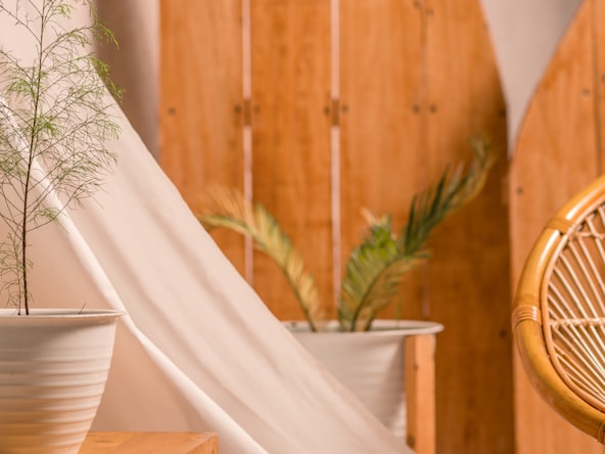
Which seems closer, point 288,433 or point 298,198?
point 288,433

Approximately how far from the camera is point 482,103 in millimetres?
2178

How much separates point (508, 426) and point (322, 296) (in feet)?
1.53

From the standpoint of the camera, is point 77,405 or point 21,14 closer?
point 77,405

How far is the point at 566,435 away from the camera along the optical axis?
209 centimetres

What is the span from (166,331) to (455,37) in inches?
44.0

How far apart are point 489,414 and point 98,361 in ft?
4.28

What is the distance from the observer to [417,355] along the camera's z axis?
1.79m

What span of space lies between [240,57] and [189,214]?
2.66 ft

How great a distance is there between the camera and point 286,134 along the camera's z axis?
6.98 ft

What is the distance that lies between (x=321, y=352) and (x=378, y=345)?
0.32 ft

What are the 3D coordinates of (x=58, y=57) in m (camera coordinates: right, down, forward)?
(-0.33, -0.23, 1.40)

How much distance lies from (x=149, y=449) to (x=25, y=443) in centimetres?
14

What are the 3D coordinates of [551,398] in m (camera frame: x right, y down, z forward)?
(0.28, 0.19, 1.18)

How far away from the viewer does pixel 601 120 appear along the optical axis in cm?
214

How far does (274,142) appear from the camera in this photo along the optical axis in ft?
6.98

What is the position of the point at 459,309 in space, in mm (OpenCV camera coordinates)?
(322, 169, 2159)

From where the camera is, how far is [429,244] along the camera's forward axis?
2.16m

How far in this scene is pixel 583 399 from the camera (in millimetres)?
1171

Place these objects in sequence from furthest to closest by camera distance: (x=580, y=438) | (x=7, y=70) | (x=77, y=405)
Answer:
1. (x=580, y=438)
2. (x=7, y=70)
3. (x=77, y=405)

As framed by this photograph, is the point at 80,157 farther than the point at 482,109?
No

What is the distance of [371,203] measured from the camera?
2.15m

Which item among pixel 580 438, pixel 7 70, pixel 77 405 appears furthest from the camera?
pixel 580 438
